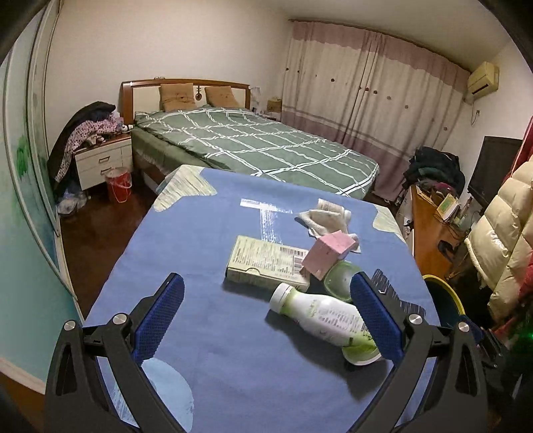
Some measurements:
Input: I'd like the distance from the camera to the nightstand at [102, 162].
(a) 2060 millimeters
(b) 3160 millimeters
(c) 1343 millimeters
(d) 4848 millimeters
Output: (c) 1343 millimeters
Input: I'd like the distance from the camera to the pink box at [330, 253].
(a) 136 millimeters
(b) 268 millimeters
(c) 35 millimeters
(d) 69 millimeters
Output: (b) 268 millimeters
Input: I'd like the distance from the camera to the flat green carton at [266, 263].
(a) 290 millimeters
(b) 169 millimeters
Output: (a) 290 millimeters
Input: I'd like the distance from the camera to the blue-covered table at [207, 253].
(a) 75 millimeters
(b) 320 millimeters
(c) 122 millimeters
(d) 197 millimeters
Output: (b) 320 millimeters
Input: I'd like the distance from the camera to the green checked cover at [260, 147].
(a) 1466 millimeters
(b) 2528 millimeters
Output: (a) 1466 millimeters
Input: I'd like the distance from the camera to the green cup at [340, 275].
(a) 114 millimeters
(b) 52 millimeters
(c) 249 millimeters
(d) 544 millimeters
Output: (c) 249 millimeters
